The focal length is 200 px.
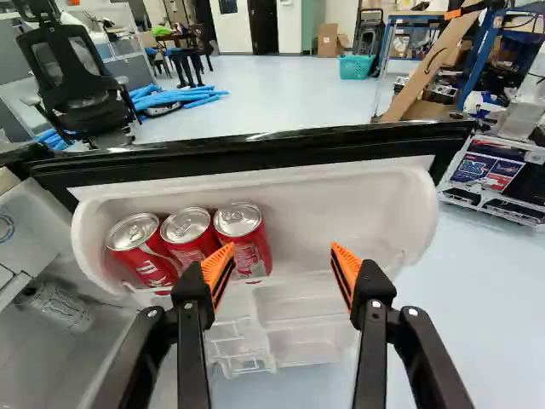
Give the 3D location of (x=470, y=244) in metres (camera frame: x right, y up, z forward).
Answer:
(0.990, -0.175, 1.047)

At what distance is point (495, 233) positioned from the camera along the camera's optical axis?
1.085 metres

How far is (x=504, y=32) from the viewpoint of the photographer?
112.0cm

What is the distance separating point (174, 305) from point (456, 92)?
7.524 feet

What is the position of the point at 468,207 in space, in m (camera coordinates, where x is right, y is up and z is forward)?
(1.078, 0.023, 1.153)

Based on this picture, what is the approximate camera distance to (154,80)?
3.013 meters

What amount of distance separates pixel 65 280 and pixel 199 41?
5.662 m

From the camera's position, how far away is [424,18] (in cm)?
300.6

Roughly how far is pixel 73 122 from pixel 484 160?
8.184 feet

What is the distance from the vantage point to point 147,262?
0.220 metres

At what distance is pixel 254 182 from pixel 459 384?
0.664ft

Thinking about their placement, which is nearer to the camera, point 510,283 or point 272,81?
point 510,283

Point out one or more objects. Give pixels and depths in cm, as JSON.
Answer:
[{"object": "turquoise basket", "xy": [355, 66], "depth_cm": 333.1}, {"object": "white door bin", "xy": [358, 205], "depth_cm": 26.3}]

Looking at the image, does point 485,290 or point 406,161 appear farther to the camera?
point 485,290

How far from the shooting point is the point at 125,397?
0.078m

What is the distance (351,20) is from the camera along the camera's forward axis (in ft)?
15.680

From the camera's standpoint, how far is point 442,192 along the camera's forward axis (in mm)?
1183

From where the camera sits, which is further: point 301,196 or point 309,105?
point 309,105
